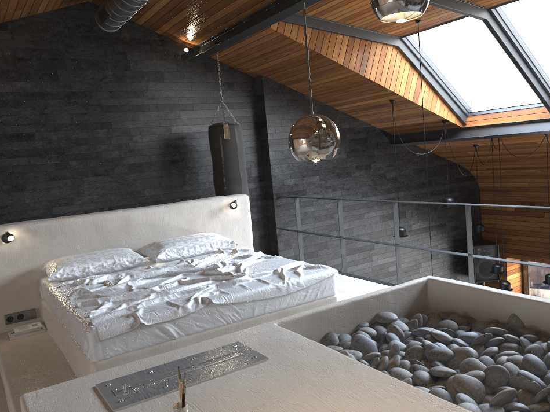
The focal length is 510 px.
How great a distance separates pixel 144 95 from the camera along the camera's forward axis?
651 centimetres

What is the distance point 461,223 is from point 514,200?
101 centimetres

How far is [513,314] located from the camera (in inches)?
117

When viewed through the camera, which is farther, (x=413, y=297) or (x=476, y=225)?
(x=476, y=225)

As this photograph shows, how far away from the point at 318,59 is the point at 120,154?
269cm

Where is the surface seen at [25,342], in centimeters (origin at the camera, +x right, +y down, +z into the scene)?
(-198, 109, 409)

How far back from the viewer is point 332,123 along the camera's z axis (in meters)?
1.41

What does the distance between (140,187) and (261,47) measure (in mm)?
2298

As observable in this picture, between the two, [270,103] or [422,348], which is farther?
[270,103]

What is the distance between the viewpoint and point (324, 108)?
25.6 ft

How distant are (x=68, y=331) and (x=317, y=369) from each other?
2070 mm

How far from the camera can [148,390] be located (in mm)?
2140

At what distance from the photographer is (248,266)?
4180 mm

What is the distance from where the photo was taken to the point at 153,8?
5.88 metres

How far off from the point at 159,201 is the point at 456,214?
5.63 meters

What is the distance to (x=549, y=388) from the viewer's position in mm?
2081

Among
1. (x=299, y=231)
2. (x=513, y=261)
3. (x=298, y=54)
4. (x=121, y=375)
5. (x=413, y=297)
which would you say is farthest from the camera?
(x=299, y=231)

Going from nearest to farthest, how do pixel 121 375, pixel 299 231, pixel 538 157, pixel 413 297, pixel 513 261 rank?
1. pixel 121 375
2. pixel 413 297
3. pixel 513 261
4. pixel 299 231
5. pixel 538 157

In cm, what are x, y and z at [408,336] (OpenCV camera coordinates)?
(79, 77, 302)

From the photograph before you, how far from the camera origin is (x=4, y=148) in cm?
567

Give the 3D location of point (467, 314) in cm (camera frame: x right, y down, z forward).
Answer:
(123, 69, 325)

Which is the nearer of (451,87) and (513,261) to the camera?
(513,261)

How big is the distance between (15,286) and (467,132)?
19.8ft
